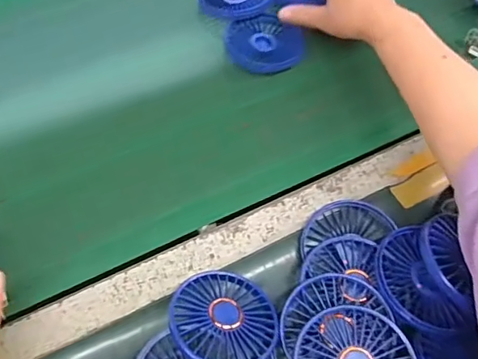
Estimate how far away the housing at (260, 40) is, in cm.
57.7
